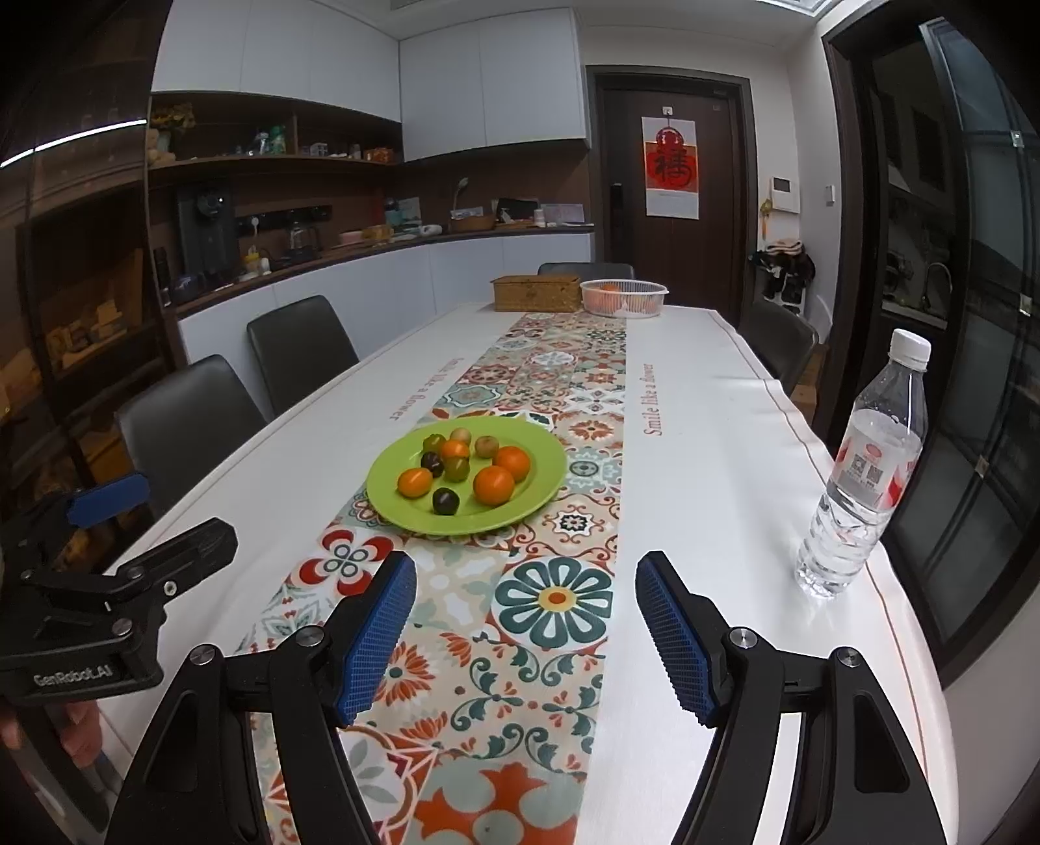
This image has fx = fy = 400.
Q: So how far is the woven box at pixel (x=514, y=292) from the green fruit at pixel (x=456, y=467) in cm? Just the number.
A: 86.0
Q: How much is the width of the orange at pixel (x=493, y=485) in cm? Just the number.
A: 3.9
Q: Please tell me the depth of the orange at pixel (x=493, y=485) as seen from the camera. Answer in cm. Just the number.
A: 37.5
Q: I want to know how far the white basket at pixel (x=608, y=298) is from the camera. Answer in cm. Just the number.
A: 102.8
